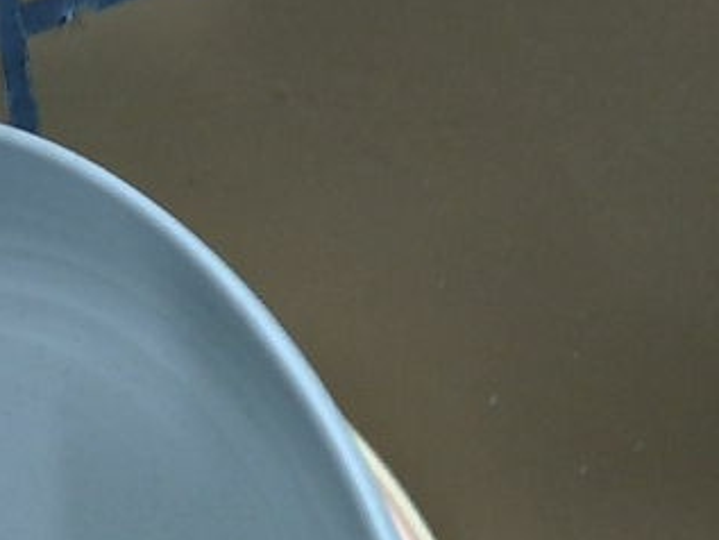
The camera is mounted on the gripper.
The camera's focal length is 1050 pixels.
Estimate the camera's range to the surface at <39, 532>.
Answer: 7.6 in
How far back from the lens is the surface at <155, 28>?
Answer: 10.9 in
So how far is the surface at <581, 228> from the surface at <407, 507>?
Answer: 2.9 in
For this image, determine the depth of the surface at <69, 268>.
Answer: 7.7 in
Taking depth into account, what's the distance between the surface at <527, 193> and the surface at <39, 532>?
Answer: 4.9 in
